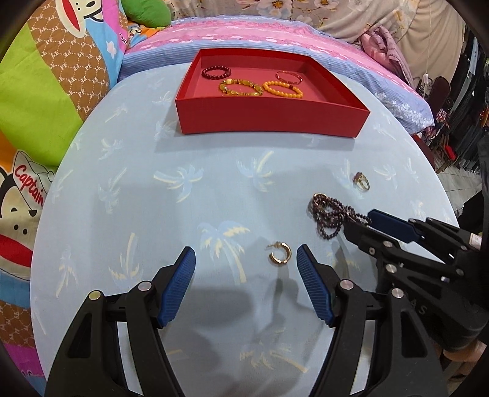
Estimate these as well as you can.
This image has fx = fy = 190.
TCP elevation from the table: 0.017 m
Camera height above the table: 0.146 m
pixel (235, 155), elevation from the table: 0.000 m
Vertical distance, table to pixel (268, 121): 0.019 m
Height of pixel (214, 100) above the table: 0.047 m
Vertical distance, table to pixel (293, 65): 0.017 m
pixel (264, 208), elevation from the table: 0.000 m
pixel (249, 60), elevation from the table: 0.021 m
